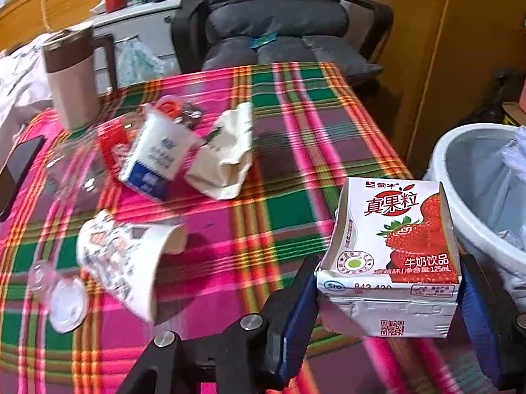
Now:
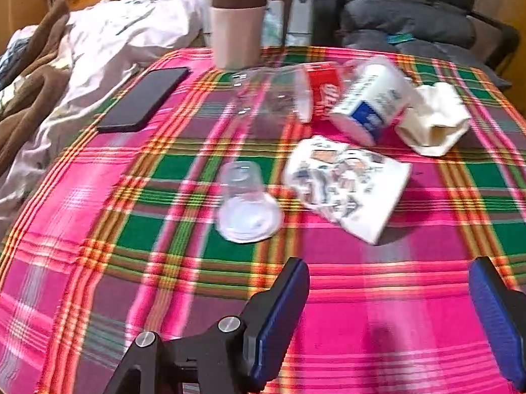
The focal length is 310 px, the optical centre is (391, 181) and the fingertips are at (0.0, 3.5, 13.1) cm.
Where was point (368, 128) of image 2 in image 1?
[147, 190]
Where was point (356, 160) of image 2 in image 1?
[119, 240]
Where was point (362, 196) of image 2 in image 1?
[128, 278]
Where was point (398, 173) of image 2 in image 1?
[153, 246]
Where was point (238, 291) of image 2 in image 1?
[67, 378]
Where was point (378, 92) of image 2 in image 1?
[150, 146]
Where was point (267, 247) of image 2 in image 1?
[80, 334]
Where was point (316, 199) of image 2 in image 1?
[103, 283]
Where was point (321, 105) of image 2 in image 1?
[116, 168]
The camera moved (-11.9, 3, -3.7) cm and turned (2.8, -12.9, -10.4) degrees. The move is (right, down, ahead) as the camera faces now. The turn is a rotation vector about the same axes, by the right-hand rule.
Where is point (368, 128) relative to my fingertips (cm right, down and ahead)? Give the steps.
Same point in image 1: (147, 190)
Lens distortion: too large to triangulate
Depth ≈ 25.2 cm
Right of the camera = (x - centre x) · depth / focal length = (368 - 391) · 25.2 / 310 = -1.9 cm
Down from the camera = (y - centre y) · depth / focal length = (128 - 181) · 25.2 / 310 = -4.3 cm
From the fingertips = (right, down, depth) - fingertips = (-1.9, -4.3, 25.2) - (0.0, 3.5, 13.1) = (-1.9, -7.8, 12.1) cm
If I closed now, would that point be between the fingertips? no
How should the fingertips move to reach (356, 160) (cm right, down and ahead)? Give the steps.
Same point in image 1: (119, 240)
Lens distortion: too large to triangulate
Depth ≈ 20.8 cm
Right of the camera = (x - centre x) · depth / focal length = (356 - 391) · 20.8 / 310 = -2.3 cm
Down from the camera = (y - centre y) · depth / focal length = (160 - 181) · 20.8 / 310 = -1.4 cm
From the fingertips = (right, down, depth) - fingertips = (-2.3, -1.4, 20.8) - (0.0, 3.5, 13.1) = (-2.3, -4.9, 7.7) cm
If I closed now, would that point be between the fingertips? no
